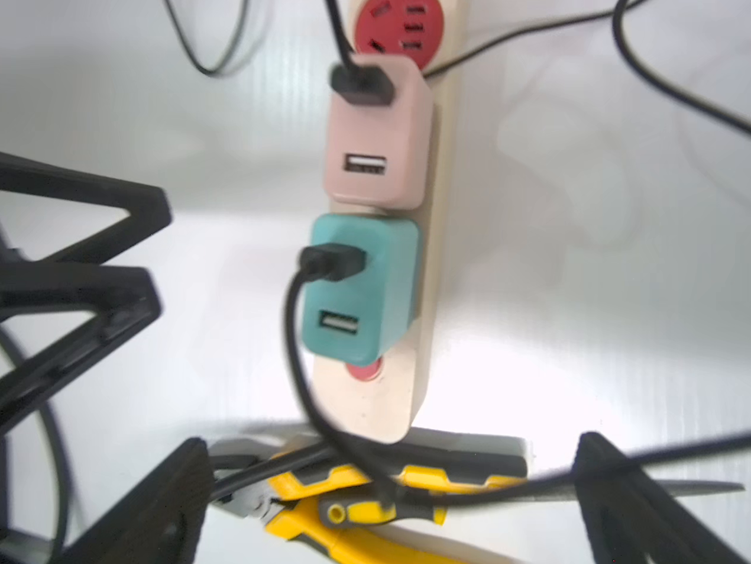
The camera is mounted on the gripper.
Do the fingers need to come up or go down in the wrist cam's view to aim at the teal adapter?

Up.

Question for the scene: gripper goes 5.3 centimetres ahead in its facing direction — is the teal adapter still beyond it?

No.

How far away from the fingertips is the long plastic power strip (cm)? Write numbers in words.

Seven centimetres.

